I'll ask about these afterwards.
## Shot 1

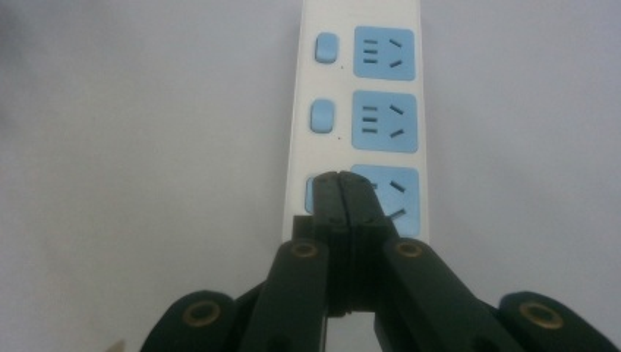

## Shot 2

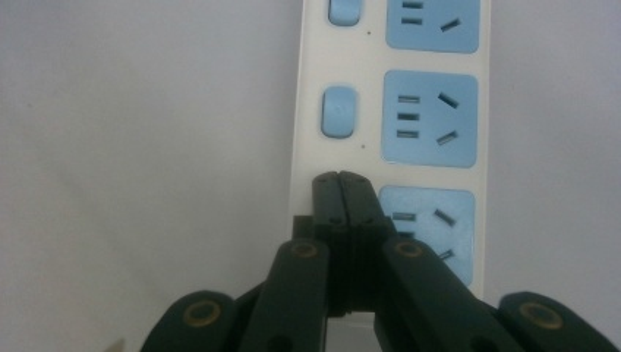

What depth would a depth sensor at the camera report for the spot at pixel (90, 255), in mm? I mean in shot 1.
The camera is 173 mm from the spot at pixel (90, 255).

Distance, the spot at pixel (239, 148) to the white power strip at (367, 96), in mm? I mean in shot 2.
I'd say 62 mm.

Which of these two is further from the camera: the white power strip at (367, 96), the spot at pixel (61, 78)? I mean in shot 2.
I'd go with the spot at pixel (61, 78).

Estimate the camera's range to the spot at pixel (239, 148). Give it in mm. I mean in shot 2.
The camera is 145 mm from the spot at pixel (239, 148).

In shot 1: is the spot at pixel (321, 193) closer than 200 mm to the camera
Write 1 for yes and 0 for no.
1

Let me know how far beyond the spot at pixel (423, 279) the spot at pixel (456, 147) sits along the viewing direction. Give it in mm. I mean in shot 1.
Around 135 mm, I think.

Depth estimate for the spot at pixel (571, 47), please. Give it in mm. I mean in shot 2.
Close to 148 mm.

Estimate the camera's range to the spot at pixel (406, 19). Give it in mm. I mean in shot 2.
About 119 mm from the camera.

